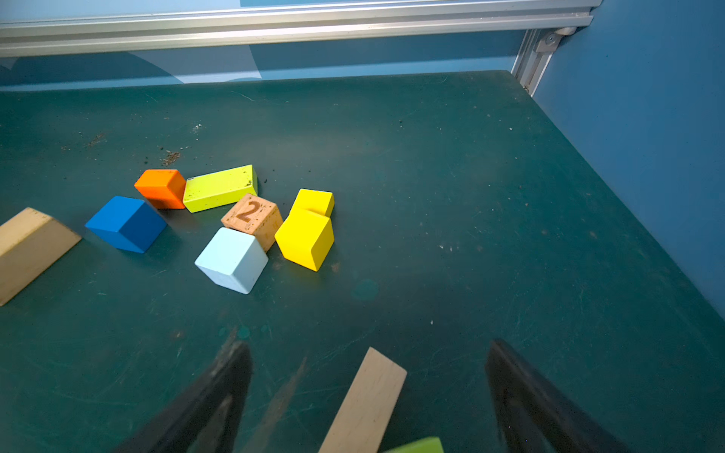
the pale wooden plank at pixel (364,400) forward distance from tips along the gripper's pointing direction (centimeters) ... 1.7
